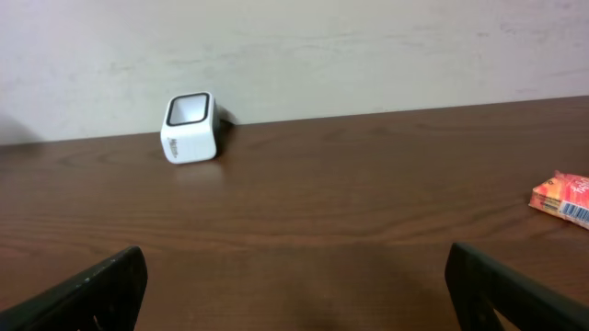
The straight-line distance between the gripper tips and the packet @ (561, 196) is 34.4 centimetres.
